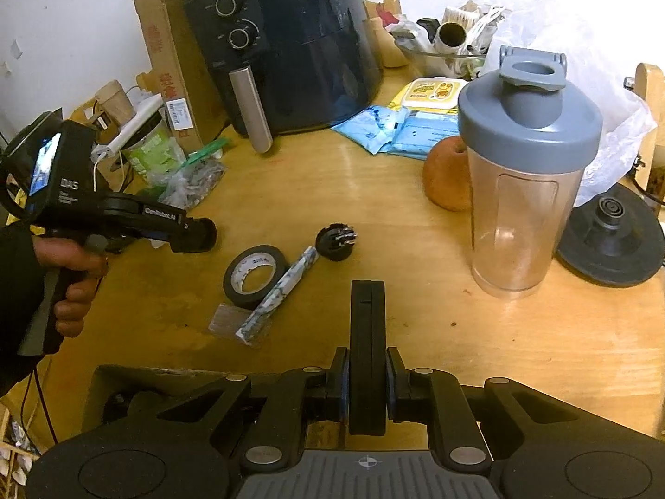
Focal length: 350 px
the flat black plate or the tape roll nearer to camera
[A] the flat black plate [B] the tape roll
[A]
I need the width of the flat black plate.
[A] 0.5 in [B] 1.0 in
[A]
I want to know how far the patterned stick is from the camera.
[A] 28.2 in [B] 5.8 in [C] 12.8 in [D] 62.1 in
[C]
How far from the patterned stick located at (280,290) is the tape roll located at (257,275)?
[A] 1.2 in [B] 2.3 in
[B]
